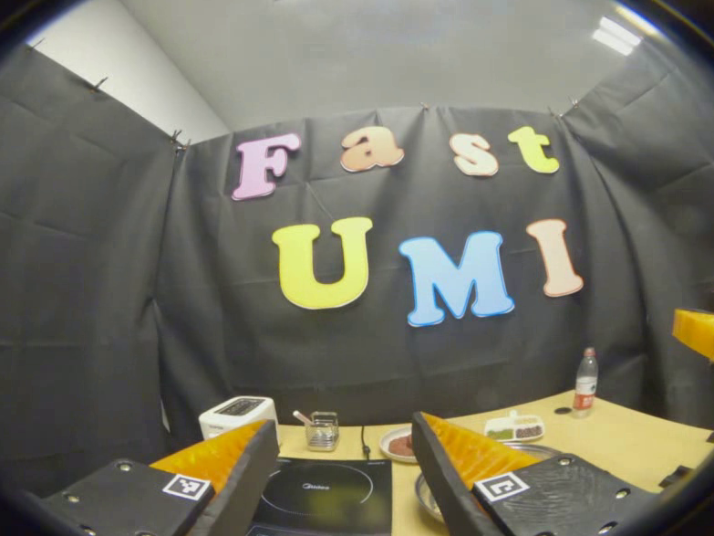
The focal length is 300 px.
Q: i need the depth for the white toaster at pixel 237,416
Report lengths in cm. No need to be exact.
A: 58 centimetres
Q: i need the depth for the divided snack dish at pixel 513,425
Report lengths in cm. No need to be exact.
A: 63 centimetres
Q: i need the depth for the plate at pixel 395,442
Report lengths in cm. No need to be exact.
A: 68 centimetres
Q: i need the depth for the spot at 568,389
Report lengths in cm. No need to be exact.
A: 78 centimetres
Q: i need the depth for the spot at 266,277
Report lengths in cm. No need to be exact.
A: 101 centimetres
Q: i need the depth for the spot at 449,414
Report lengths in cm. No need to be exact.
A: 85 centimetres
